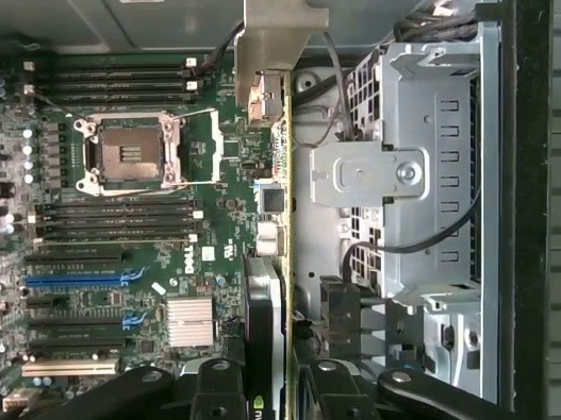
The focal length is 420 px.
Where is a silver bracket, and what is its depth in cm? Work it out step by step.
Position in the image: (355, 174)
Opposite edges: (311, 175), (423, 172)
Size in pixels = √((423 - 311)² + (175 - 172)²) = 112 px
True size ≈ 8.5 cm
Depth = focal length × true size / size in pixels = 420 × 8.5 / 112 = 31.9 cm
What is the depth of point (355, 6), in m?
0.298
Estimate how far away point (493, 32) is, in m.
0.247
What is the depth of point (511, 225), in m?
0.250
